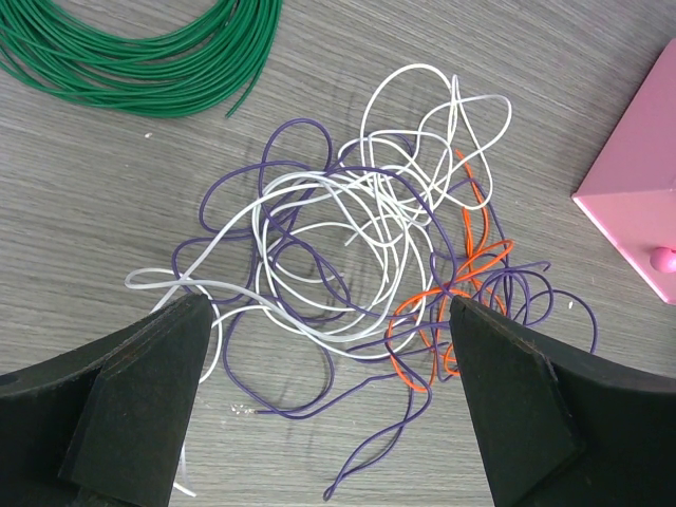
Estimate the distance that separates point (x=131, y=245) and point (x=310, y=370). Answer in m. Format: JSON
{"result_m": 0.120}

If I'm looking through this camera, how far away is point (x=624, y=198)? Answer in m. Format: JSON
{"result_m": 0.277}

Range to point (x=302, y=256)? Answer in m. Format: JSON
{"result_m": 0.240}

